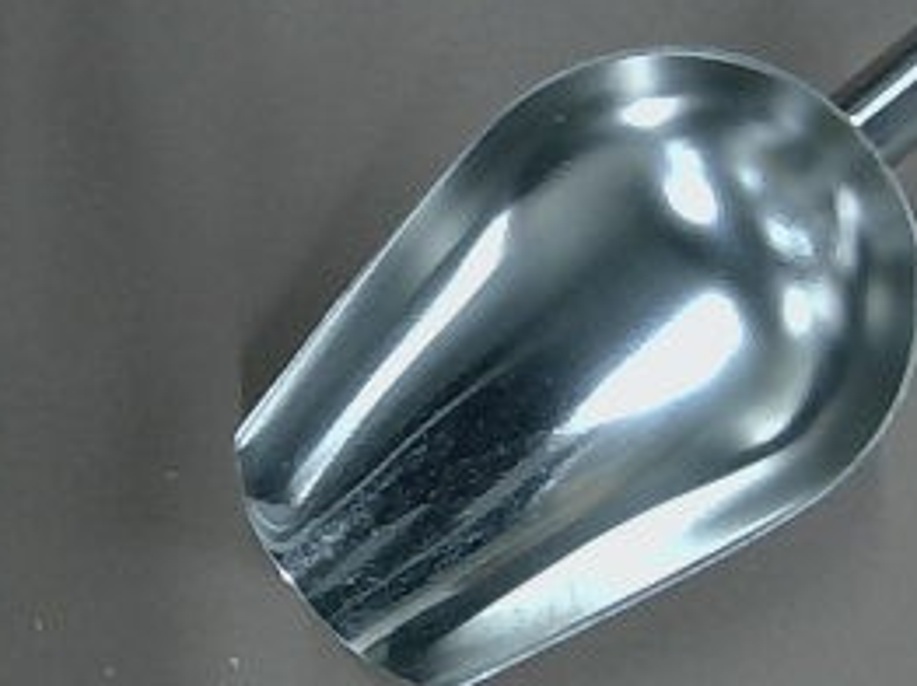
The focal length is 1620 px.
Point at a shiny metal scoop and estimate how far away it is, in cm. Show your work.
Position in the image: (589, 379)
Opposite edges: (690, 49), (900, 400)
Size in the image = √((900 − 690)² + (400 − 49)²) = 409 px
Actual size ≈ 7.9 cm
Depth = focal length × actual size / size in the image = 1620 × 7.9 / 409 = 31.3 cm
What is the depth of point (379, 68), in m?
0.357
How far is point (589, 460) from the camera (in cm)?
33.3
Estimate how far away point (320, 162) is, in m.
0.357
